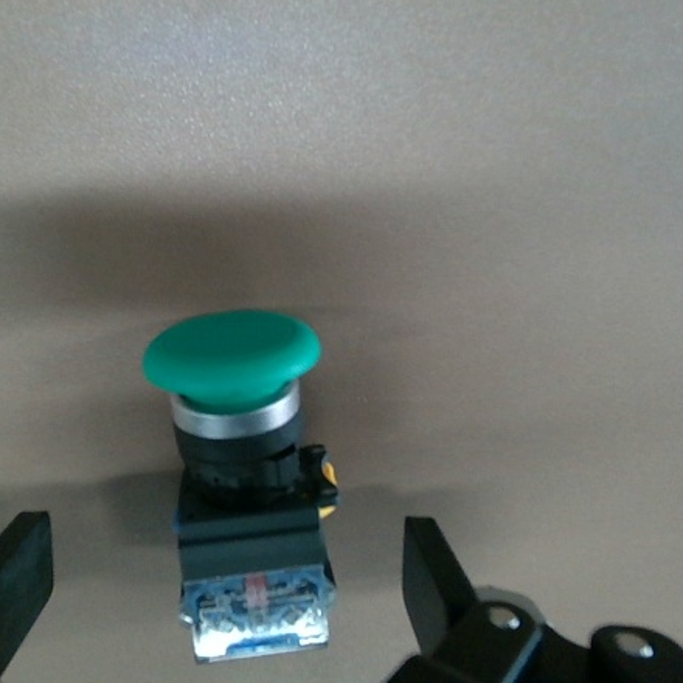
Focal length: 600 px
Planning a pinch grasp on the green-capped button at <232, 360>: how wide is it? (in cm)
3.8 centimeters

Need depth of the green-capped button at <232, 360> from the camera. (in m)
0.129 meters

